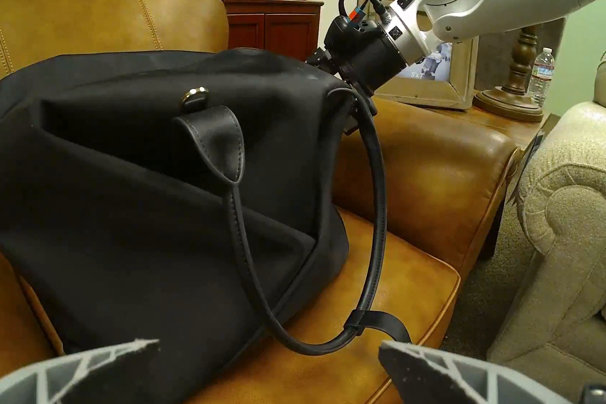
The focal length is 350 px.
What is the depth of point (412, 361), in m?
0.094
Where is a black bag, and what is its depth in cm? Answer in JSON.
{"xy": [121, 169], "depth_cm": 20.4}
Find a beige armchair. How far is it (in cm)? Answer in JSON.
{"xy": [584, 196], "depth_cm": 57.0}
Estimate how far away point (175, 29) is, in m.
0.696
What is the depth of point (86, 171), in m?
0.196
